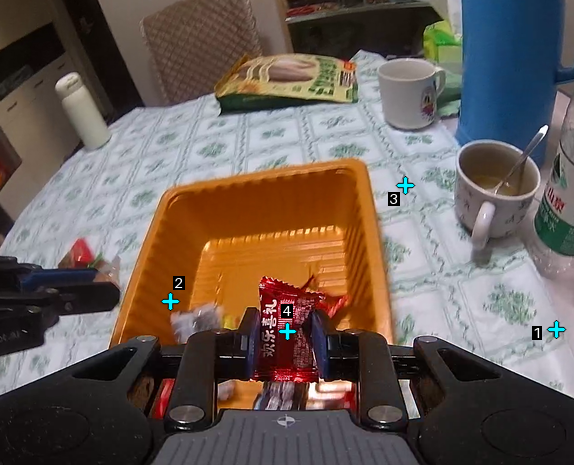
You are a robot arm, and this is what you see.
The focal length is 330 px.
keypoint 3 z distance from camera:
36.4 cm.
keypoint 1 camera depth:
20.5 cm.
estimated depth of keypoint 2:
30.0 cm.
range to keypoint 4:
13.1 cm.
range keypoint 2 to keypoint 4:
20.3 cm.
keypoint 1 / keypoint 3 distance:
22.6 cm.
